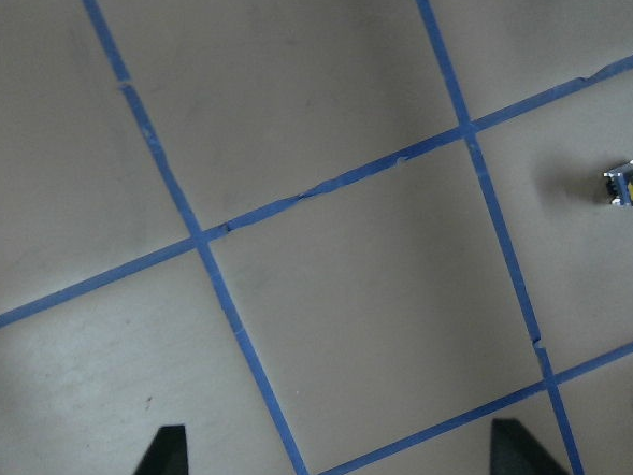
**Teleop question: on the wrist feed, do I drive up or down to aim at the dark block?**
up

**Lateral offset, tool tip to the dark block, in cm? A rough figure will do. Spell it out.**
twenty-six centimetres right

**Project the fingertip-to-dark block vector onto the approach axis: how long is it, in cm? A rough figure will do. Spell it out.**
twenty-six centimetres

